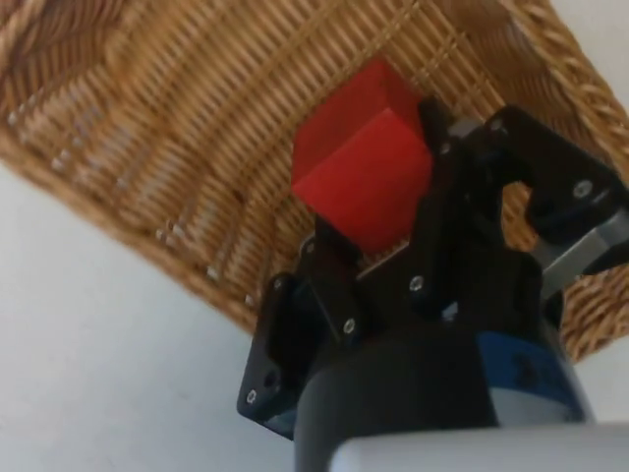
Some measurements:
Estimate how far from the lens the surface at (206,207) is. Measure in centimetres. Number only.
28.8
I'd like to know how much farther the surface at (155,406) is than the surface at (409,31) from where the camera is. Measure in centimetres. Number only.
16.1
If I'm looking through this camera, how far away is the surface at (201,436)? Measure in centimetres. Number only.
44.6
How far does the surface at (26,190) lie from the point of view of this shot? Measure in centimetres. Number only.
31.5
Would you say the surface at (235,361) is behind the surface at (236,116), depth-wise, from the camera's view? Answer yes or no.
yes
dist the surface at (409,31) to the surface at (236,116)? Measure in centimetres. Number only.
8.7
